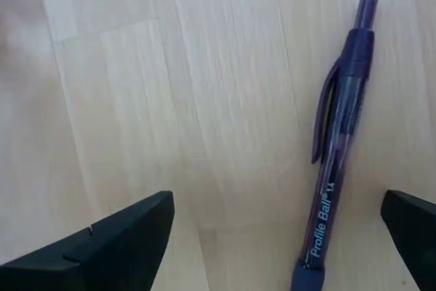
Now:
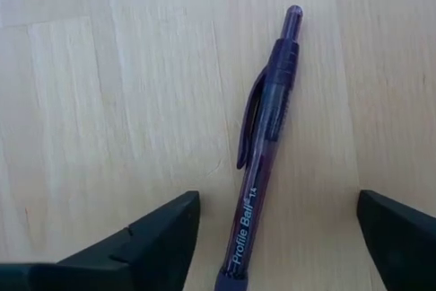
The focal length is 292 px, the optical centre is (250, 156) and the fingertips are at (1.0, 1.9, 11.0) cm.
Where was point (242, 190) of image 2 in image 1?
[319, 185]
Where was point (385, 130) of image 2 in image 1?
out of view
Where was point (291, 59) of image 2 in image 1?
[366, 49]
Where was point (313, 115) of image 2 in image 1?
[389, 106]
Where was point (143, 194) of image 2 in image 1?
[216, 190]
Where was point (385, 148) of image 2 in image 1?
out of view
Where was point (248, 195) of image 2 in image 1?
[326, 190]
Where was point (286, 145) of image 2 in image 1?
[362, 138]
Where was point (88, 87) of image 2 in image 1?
[159, 88]
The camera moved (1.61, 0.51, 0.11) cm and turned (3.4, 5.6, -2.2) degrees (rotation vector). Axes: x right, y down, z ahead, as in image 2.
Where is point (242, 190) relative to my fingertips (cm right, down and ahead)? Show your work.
In image 1: (319, 185)
Lens distortion: small
With the camera's turn undone = (319, 185) rotated by (-3.4, -5.6, 2.2) degrees = (288, 204)
Shift in x = 288 - 242 = 46 px
Pixels from centre = 288 - 250 = 38 px
Depth = (focal length * move right - pixels from centre * move ahead) / shift = (292 * 1.61 - 38 * 0.11) / 46 = (470.12 - 4.18) / 46 = 465.94 / 46 = 10.1 cm
Right of the camera = (x - centre x) * depth / focal length = (242 - 250) * 10.1 / 292 = -0.3 cm
Down from the camera = (y - centre y) * depth / focal length = (190 - 156) * 10.1 / 292 = 1.2 cm
From the fingertips = (right, down, depth) - fingertips = (-0.3, 1.2, 10.1) - (1.0, 1.9, 11.0) = (-1.3, -0.7, -0.9) cm
Between the fingers? yes
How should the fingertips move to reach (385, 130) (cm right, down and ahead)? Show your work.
In image 1: out of view, so can't triangulate
Estimated depth: about 10.6 cm
Right of the camera = (x - centre x) * depth / focal length = (385 - 250) * 10.6 / 292 = 4.9 cm
Down from the camera = (y - centre y) * depth / focal length = (130 - 156) * 10.6 / 292 = -0.9 cm
From the fingertips = (right, down, depth) - fingertips = (4.9, -0.9, 10.6) - (1.0, 1.9, 11.0) = (3.9, -2.8, -0.4) cm
Between the fingers? no
